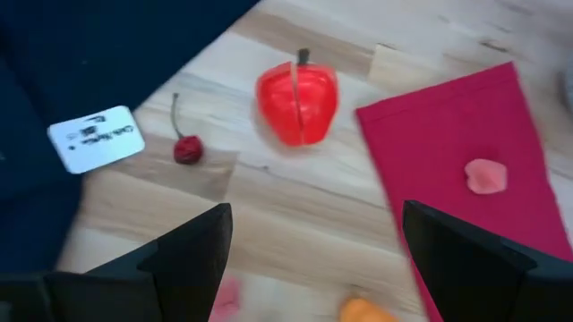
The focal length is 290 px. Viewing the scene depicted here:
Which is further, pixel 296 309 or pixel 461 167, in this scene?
pixel 461 167

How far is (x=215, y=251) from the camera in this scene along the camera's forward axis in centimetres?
8.8

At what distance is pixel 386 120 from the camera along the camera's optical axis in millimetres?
239

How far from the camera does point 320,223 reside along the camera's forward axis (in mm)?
231

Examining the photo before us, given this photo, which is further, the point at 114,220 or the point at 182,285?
the point at 114,220

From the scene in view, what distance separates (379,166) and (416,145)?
39mm

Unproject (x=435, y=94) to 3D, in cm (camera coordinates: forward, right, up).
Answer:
(25.1, 12.7, 6.1)

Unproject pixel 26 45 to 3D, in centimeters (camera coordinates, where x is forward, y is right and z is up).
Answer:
(19.8, -18.1, 8.2)

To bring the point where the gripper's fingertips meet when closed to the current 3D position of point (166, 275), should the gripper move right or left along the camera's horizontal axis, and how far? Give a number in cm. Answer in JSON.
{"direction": "left", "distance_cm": 3.6}

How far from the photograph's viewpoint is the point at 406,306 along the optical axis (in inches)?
9.33

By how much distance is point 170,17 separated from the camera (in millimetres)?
222

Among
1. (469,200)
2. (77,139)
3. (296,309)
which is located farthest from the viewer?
(469,200)

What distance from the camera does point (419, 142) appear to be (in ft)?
0.80

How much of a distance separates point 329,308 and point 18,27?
11.90 inches

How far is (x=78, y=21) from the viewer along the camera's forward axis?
0.21 meters

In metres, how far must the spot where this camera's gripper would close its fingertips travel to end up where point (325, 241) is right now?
0.13

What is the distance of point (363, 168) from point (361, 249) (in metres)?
0.07

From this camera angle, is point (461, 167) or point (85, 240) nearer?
point (85, 240)

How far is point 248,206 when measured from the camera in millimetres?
223

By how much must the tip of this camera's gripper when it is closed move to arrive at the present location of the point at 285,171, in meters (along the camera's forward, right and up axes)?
(0.120, -0.014, 0.013)

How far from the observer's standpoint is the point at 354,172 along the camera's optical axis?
239 millimetres

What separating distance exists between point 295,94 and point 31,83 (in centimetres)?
18.0

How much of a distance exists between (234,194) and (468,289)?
0.570 ft

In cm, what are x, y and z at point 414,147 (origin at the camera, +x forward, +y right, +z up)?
(24.4, 10.6, 1.4)

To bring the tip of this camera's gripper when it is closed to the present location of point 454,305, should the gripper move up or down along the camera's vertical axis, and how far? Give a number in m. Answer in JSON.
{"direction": "down", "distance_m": 0.019}

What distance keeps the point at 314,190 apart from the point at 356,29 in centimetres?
14.5

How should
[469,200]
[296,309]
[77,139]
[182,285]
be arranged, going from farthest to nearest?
1. [469,200]
2. [296,309]
3. [77,139]
4. [182,285]
